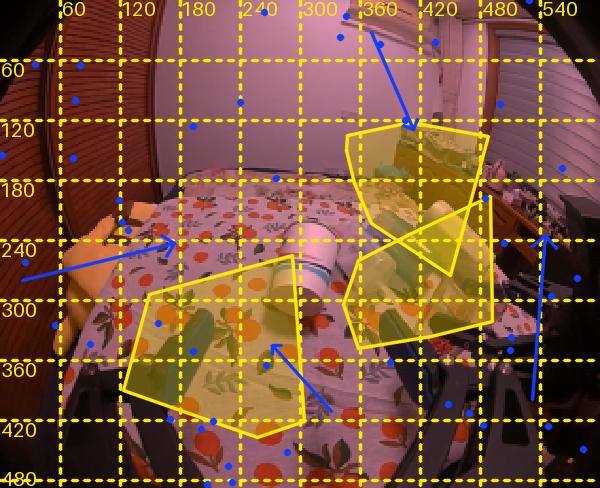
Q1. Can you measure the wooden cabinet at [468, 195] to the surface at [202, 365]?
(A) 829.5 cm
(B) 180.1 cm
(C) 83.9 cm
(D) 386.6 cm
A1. (B) 180.1 cm

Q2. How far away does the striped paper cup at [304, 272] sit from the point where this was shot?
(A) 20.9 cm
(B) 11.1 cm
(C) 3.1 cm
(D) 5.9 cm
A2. (A) 20.9 cm

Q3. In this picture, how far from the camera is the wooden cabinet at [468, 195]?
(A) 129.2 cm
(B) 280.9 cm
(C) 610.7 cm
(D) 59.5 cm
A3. (A) 129.2 cm

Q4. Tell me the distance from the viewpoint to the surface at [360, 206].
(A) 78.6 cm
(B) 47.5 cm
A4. (B) 47.5 cm

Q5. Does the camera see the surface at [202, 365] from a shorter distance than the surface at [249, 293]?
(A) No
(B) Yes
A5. (B) Yes

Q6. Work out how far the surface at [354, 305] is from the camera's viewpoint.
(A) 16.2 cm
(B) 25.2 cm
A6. (B) 25.2 cm

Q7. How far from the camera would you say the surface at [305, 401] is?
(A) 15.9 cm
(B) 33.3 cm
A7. (A) 15.9 cm

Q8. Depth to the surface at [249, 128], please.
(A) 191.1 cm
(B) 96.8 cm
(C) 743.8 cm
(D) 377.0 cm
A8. (A) 191.1 cm

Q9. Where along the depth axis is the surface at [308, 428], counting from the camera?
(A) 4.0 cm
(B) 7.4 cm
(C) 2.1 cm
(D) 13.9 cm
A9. (D) 13.9 cm

